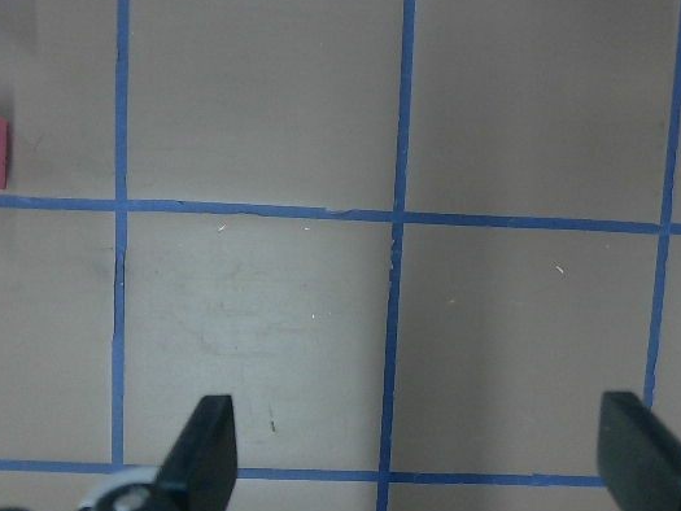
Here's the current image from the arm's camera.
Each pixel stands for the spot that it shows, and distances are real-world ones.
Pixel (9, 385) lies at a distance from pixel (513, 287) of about 45.6cm.
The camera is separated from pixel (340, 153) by 52.8cm.
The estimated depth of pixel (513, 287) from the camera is 53.7cm.
